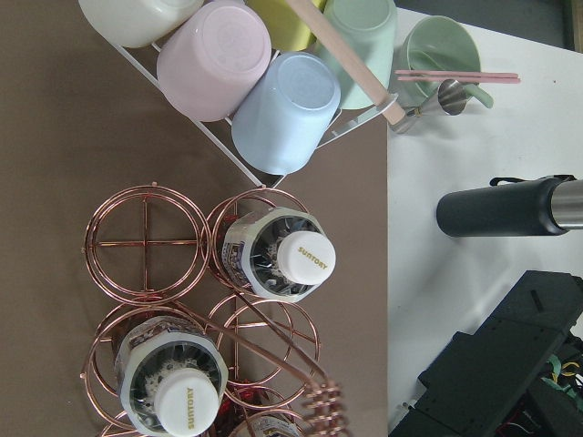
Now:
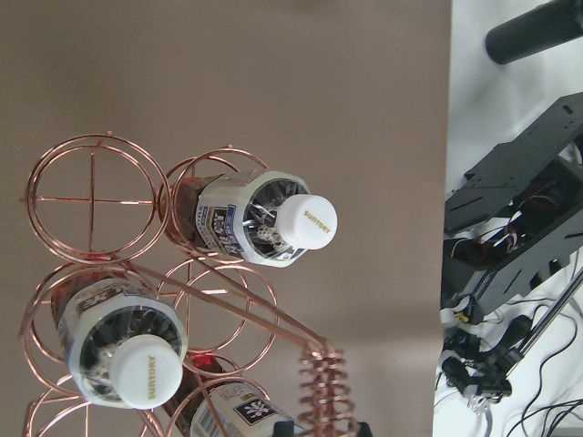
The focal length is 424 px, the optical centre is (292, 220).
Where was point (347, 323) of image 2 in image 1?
out of view
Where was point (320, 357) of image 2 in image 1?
moved
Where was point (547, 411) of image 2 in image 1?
out of view
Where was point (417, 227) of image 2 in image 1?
out of view
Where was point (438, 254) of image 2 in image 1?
out of view
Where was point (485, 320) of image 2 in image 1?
out of view
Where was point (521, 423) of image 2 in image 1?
out of view
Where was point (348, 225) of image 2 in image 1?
out of view
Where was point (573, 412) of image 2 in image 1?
out of view
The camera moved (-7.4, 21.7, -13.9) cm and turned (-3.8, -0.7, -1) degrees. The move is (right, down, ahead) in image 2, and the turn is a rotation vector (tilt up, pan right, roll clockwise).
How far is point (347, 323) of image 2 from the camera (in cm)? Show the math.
In image 1: out of view, so can't triangulate
Depth by eye ≈ 61.6 cm
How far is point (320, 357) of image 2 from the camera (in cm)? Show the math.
In image 1: it moved, so can't triangulate
Depth by eye ≈ 15.8 cm
